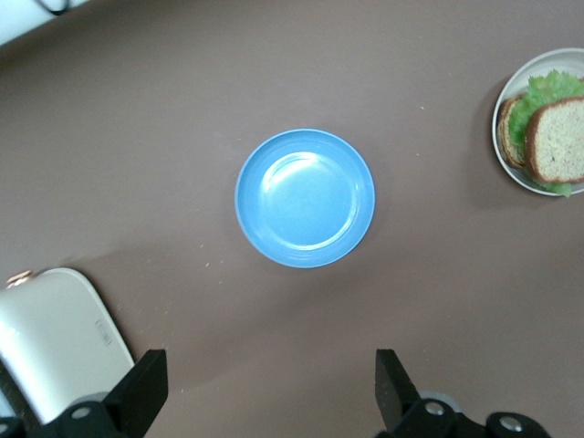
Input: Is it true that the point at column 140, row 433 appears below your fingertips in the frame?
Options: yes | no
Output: yes
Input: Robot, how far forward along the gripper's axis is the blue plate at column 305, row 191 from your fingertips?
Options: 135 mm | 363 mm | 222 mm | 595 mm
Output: 363 mm
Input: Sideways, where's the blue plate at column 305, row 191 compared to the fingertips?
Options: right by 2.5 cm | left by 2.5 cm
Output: right by 2.5 cm
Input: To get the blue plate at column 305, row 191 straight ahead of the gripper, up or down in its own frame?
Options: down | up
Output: up
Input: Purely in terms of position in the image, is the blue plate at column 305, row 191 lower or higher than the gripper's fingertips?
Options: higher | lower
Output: higher
